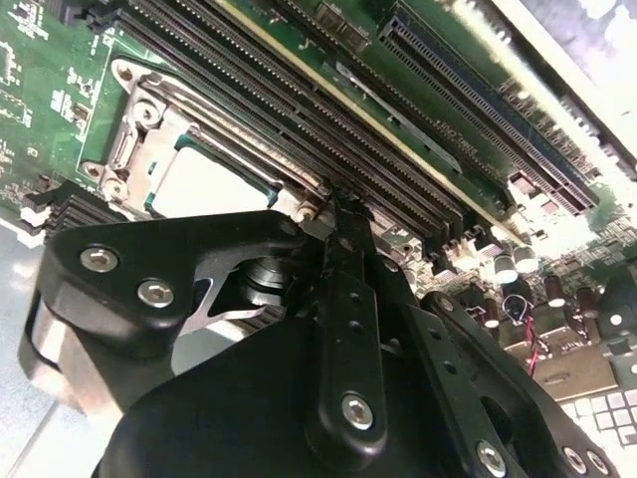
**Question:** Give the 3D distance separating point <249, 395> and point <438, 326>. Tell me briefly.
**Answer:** roughly 5 cm

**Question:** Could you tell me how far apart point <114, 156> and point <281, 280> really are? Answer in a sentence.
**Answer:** That's roughly 9 cm.

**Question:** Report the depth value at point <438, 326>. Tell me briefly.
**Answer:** Roughly 9 cm.

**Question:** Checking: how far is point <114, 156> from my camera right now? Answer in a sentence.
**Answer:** That's 15 cm.

